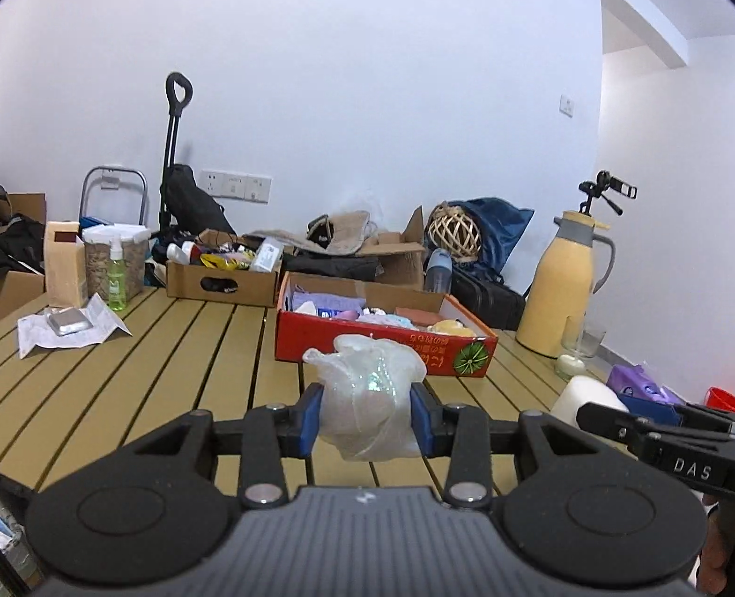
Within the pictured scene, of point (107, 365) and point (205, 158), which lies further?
point (205, 158)

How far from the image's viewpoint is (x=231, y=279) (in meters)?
0.610

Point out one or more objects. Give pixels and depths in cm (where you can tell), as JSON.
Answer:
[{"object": "red cardboard box", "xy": [353, 326]}, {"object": "green bottle", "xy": [117, 279], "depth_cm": 47.2}, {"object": "sponge", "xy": [586, 399], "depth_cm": 19.3}, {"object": "crumpled clear plastic bag", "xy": [367, 396]}]

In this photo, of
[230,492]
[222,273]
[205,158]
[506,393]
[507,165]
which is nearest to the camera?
[230,492]

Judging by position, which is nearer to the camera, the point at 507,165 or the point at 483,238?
the point at 483,238

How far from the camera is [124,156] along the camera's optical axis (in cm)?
96.9

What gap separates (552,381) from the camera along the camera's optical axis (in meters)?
0.555

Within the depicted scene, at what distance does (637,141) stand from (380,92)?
81.95 inches

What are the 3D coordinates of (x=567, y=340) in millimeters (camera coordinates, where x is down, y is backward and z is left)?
(77, -579, -375)

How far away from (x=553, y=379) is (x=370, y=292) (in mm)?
390

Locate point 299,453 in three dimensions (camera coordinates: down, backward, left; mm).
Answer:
(46, -95, 20)

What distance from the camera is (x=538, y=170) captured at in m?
1.300

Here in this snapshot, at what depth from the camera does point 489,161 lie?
125.3 cm

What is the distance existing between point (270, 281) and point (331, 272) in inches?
6.02

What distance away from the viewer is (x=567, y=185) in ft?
4.423

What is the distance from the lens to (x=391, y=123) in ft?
3.755

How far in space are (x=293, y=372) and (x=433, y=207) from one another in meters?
0.996

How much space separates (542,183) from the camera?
1323 mm
